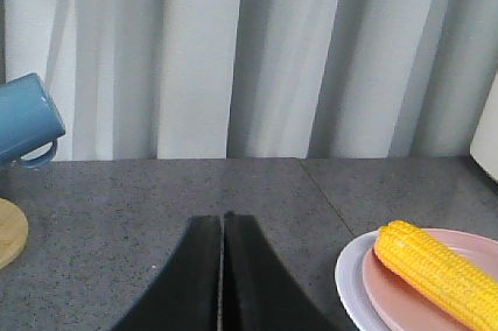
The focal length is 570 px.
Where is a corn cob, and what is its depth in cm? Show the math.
Pixel: (435, 270)
Endpoints: (460, 320), (490, 277)
Span in the image = sqrt((490 - 460)**2 + (320 - 277)**2) = 52 px
Real span ~ 4.7 cm
Distance = focal length * real span / span in the image = 570 * 4.7 / 52 = 51.5 cm
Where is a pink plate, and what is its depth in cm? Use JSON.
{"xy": [425, 326], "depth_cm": 50.7}
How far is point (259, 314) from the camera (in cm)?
7.7
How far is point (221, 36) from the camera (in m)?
0.692
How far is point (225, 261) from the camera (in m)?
0.094
